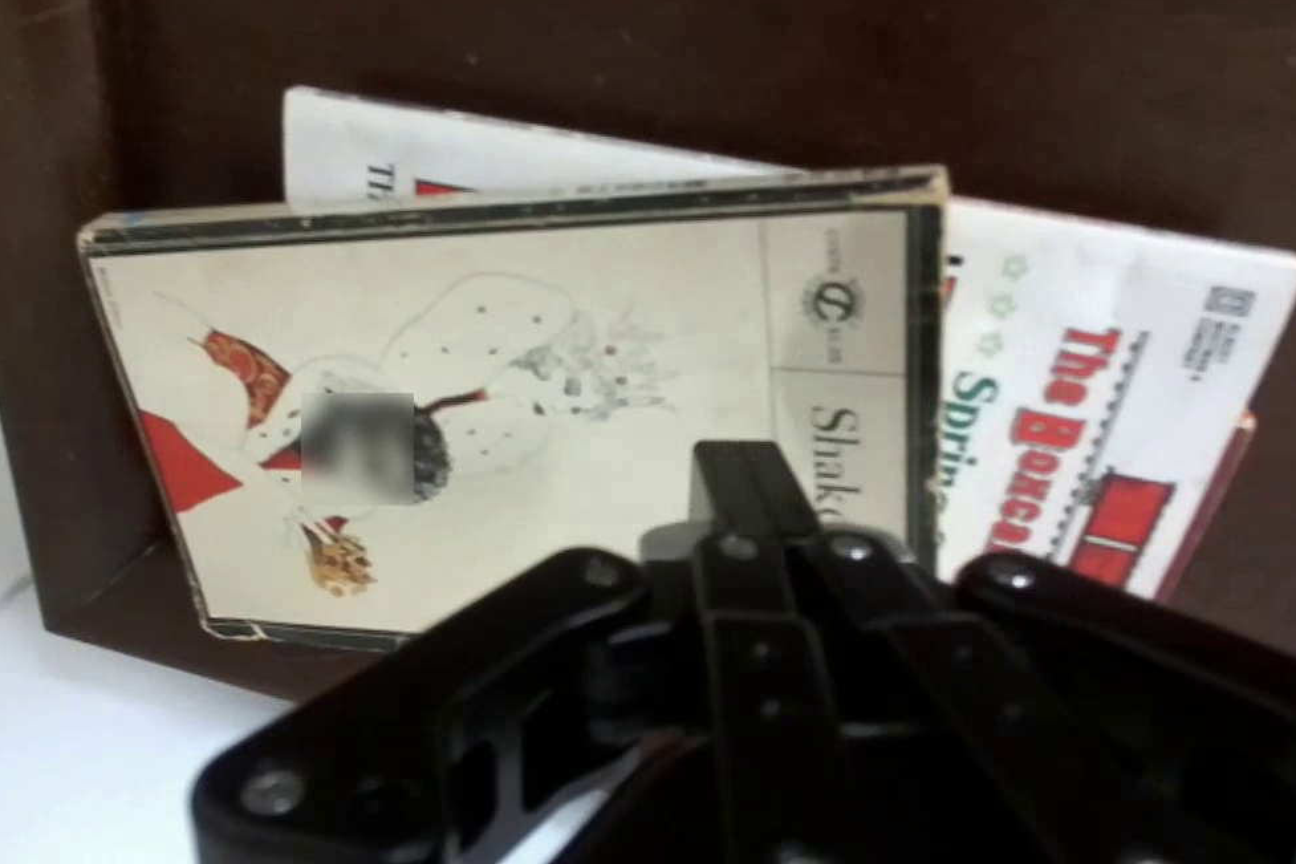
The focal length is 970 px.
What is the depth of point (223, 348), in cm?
21.1
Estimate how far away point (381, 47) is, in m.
0.215
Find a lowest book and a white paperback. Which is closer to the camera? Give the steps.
Lowest book: at (433, 374), depth ~ 20.1 cm
White paperback: at (1110, 317), depth ~ 17.7 cm
Depths: 17.7 < 20.1
Answer: white paperback
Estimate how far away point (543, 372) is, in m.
0.195
